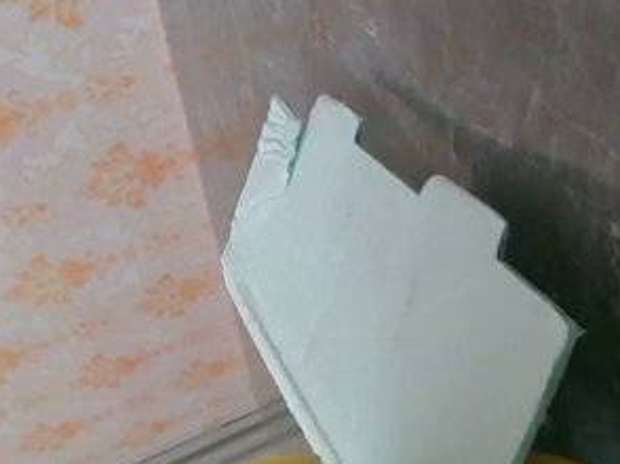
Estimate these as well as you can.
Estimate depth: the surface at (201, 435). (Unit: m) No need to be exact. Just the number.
0.81

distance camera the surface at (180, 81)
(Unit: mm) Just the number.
388

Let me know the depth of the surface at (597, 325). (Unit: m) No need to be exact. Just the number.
0.09

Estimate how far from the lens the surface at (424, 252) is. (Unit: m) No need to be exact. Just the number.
0.11

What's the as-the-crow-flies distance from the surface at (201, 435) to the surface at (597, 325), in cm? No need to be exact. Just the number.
75

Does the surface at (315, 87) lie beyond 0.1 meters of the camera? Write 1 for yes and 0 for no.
1

